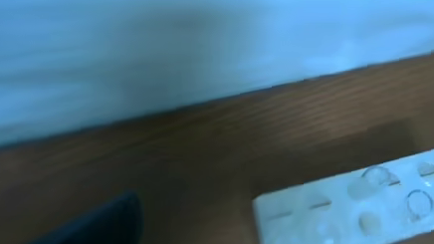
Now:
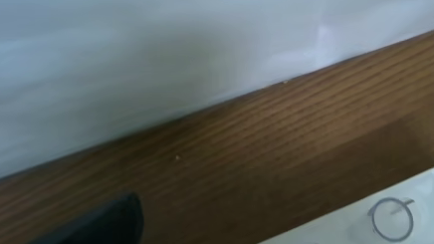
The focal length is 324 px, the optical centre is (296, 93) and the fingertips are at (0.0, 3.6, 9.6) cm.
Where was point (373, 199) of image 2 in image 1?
[366, 168]
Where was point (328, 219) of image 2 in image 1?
[336, 179]
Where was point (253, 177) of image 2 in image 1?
[280, 149]
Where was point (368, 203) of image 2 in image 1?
[363, 170]
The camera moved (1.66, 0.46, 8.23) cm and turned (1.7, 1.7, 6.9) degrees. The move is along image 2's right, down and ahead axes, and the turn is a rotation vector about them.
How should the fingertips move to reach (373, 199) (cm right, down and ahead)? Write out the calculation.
Match in image 1: (366, 168)
Lens distortion: small
Corrected for the turn = (366, 168) rotated by (-1.7, -1.7, -6.9) degrees = (366, 169)
Disparity in y = 169 - 199 = -30 px
Pixels from centre = 169 - 93 = 76 px
Depth = (focal length * move down - pixels from centre * move ahead) / disparity = (324 * 0.46 - 76 * 8.23) / (-30) = (149.04 - 625.48) / (-30) = -476.44 / (-30) = 15.9 cm
Right of the camera = (x - centre x) * depth / focal length = (373 - 296) * 15.9 / 324 = 3.8 cm
Down from the camera = (y - centre y) * depth / focal length = (199 - 93) * 15.9 / 324 = 5.2 cm
Offset = (right, down, depth) - fingertips = (3.8, 5.2, 15.9) - (0.0, 3.6, 9.6) = (3.8, 1.6, 6.3) cm
Between the fingers? no
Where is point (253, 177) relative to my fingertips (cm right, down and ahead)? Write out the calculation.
Match in image 1: (280, 149)
Lens distortion: small
Corrected for the turn = (280, 149) rotated by (-1.7, -1.7, -6.9) degrees = (278, 161)
Disparity in x = 278 - 253 = 25 px
Pixels from centre = 278 - 296 = -18 px
Depth = (focal length * move right - pixels from centre * move ahead) / disparity = (324 * 1.66 - (-18) * 8.23) / 25 = (537.84 - (-148.14)) / 25 = 685.98 / 25 = 27.4 cm
Right of the camera = (x - centre x) * depth / focal length = (253 - 296) * 27.4 / 324 = -3.6 cm
Down from the camera = (y - centre y) * depth / focal length = (177 - 93) * 27.4 / 324 = 7.1 cm
Offset = (right, down, depth) - fingertips = (-3.6, 7.1, 27.4) - (0.0, 3.6, 9.6) = (-3.6, 3.5, 17.8) cm
Between the fingers? no
